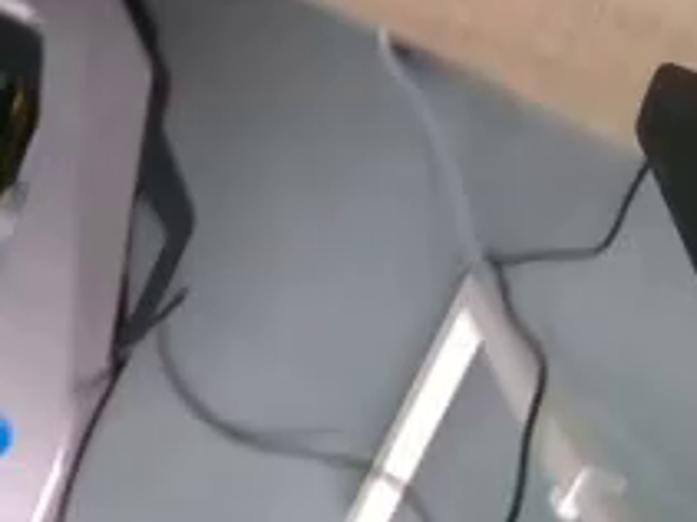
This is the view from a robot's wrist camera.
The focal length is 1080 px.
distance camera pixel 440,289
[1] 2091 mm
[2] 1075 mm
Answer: [2] 1075 mm
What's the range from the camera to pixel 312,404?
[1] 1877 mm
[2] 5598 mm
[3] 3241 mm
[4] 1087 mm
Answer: [4] 1087 mm
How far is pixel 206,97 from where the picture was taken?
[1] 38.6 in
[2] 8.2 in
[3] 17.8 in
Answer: [1] 38.6 in
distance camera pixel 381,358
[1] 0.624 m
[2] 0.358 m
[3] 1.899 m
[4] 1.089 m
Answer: [4] 1.089 m
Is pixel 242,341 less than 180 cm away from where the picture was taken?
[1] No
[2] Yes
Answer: [2] Yes
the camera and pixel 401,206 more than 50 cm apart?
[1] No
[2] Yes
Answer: [2] Yes
